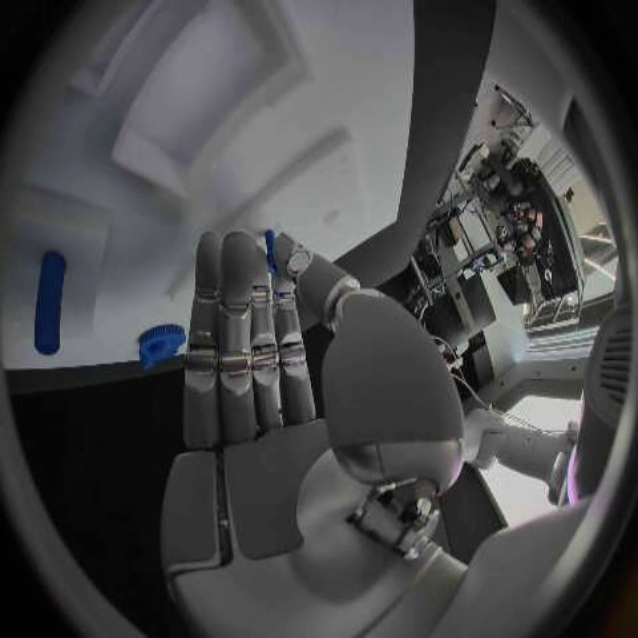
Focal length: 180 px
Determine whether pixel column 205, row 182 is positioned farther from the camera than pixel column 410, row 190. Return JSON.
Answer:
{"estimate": false}
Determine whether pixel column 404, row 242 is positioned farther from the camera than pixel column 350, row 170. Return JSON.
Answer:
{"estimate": true}
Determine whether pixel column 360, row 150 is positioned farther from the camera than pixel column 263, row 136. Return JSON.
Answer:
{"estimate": true}
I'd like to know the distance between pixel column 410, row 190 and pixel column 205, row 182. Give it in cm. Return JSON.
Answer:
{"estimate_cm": 21.4}
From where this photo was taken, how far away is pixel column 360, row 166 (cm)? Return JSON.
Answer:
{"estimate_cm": 12.1}
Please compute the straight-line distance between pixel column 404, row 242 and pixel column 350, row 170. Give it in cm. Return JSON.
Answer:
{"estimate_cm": 27.8}
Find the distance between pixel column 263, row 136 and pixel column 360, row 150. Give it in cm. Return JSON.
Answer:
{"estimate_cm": 7.3}
